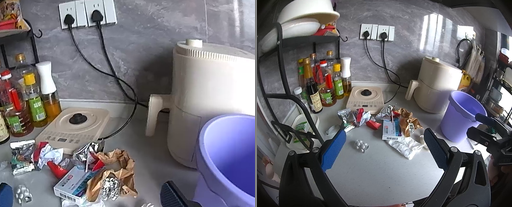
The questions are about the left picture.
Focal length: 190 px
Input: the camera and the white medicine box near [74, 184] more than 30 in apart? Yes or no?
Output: No
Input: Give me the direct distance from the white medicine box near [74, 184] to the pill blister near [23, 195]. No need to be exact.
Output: About 4 in
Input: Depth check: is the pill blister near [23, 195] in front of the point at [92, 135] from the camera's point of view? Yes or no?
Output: Yes
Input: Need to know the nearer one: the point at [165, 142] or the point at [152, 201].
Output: The point at [152, 201]
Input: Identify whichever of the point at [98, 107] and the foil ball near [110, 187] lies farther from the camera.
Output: The point at [98, 107]
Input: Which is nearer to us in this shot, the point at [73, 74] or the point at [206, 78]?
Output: The point at [206, 78]
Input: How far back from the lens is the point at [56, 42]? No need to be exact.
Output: About 22 in
